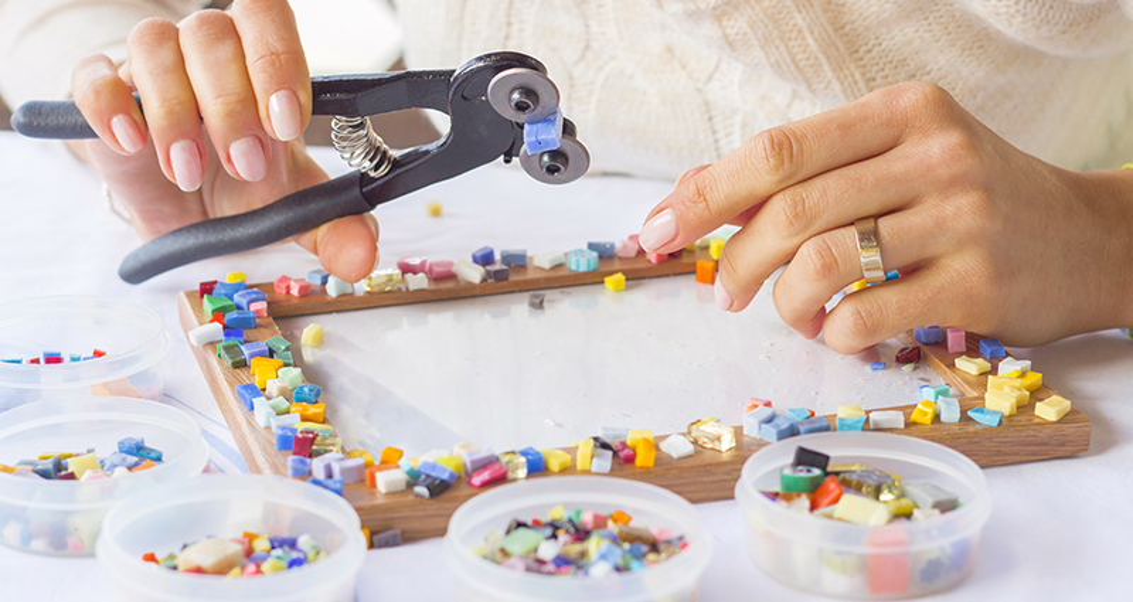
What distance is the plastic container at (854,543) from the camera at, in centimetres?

36.6

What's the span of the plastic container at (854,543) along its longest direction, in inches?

2.6

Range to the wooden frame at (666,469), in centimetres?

41.4

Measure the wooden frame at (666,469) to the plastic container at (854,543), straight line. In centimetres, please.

6.8

